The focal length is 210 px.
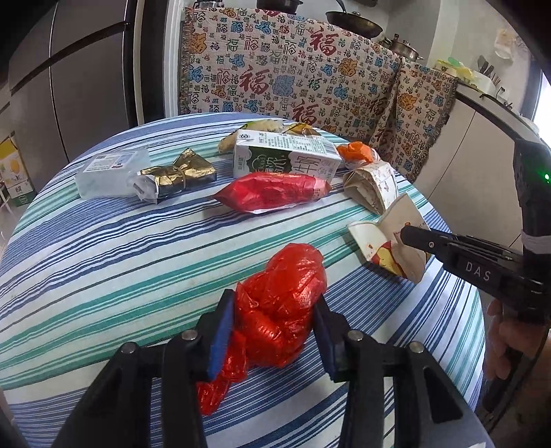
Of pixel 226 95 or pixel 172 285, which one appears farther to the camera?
pixel 226 95

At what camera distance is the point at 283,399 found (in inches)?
4.03

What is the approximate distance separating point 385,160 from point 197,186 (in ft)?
3.431

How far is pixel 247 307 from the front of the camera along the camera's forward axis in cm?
10.4

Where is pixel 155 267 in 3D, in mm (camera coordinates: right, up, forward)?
(-91, -23, 148)

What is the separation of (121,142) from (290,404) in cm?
41.6

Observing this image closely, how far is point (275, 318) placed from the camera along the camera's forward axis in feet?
0.329

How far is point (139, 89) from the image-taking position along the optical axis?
20.64 inches

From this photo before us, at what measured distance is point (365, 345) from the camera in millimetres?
65

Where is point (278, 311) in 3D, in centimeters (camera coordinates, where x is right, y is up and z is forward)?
(0.4, -3.6, 10.0)

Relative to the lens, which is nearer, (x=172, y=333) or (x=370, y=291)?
(x=172, y=333)

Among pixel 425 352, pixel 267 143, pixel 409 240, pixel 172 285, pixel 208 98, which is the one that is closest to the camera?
pixel 425 352

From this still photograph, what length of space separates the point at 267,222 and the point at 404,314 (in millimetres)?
156

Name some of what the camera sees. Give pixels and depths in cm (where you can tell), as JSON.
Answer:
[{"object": "crumpled red plastic bag", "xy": [283, 310], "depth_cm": 9.9}, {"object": "clear plastic box", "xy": [110, 169]}, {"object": "milk carton", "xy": [285, 159], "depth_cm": 22.0}, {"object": "striped round table", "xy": [102, 248], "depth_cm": 14.6}, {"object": "gold wrapper", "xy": [179, 172], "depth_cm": 18.8}, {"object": "red snack pouch", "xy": [271, 191], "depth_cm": 19.1}]

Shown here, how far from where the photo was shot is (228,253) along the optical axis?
16.9 centimetres

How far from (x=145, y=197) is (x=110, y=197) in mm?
68

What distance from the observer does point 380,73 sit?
25.87 inches

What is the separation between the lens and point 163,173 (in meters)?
0.175
